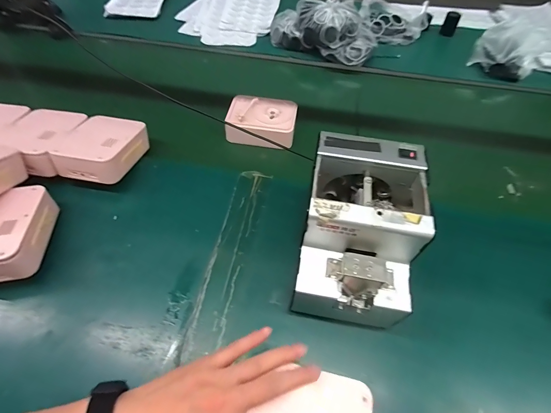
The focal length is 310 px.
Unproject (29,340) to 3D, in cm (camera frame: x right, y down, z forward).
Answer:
(-29.9, 16.4, 37.4)

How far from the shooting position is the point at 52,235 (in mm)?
432

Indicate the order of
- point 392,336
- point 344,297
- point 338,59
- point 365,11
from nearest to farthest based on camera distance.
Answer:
point 344,297 → point 392,336 → point 338,59 → point 365,11

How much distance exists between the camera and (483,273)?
0.509m

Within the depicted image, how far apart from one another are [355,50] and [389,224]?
58.4 cm

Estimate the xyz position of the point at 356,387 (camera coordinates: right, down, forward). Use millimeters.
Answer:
(80, 178, 302)

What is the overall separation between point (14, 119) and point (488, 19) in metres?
1.284

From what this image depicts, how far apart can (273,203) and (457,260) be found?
34.6 cm

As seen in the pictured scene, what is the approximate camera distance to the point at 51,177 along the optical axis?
0.484 meters

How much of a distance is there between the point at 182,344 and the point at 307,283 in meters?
0.172

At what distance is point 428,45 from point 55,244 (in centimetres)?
97.9

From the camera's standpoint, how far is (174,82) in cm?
78.4

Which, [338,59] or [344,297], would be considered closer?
[344,297]

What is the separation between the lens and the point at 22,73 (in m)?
0.786

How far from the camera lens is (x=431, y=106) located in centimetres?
80.1

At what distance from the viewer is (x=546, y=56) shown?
772 mm

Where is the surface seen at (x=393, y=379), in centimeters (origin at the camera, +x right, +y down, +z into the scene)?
(14.1, 20.6, 36.7)

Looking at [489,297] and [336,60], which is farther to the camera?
[336,60]

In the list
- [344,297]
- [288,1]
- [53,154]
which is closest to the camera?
[344,297]

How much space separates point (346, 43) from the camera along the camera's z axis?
72.3 cm

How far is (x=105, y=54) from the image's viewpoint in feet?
2.553

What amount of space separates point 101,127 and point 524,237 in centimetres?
70.6
